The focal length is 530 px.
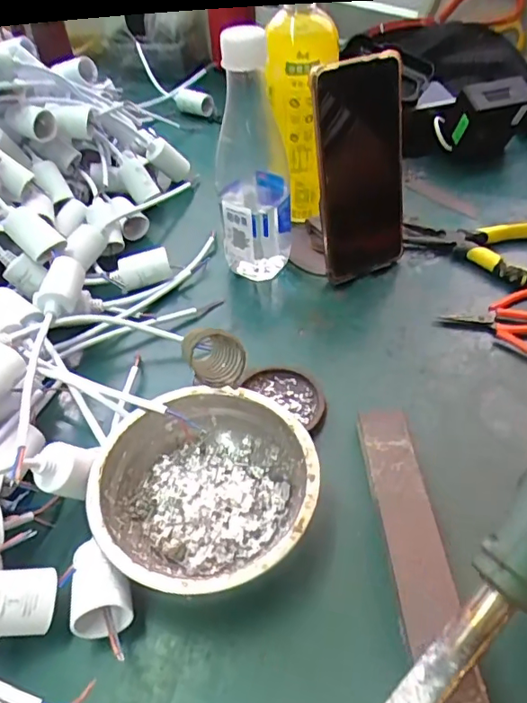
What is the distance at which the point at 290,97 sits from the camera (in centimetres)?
43.3

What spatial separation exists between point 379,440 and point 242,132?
10.05 inches

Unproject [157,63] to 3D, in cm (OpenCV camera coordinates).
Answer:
(-15.4, -42.1, 77.9)

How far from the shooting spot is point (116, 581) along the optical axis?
27.4 cm

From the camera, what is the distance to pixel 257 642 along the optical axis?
28.0cm

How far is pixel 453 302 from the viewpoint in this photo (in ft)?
1.425

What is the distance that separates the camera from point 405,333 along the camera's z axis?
42.0 cm

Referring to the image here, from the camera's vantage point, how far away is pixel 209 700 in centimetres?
26.1

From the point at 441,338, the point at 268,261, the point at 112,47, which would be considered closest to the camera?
the point at 441,338

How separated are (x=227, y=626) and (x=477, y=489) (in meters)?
0.163

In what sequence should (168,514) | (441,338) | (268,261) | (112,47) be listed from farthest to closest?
(112,47), (268,261), (441,338), (168,514)

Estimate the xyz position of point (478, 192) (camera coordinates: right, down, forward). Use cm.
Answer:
(20.5, -15.1, 50.8)

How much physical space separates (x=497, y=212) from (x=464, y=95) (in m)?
0.113

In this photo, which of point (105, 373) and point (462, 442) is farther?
point (105, 373)

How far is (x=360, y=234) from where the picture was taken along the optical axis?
59.7cm

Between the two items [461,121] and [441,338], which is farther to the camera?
[461,121]

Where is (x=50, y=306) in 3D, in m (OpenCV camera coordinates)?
(-0.157, -0.034, 0.395)

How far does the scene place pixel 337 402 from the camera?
1.241 ft

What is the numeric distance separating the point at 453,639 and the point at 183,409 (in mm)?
209

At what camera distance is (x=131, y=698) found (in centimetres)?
26.5

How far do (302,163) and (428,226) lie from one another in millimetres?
129

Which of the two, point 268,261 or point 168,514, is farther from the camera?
point 268,261
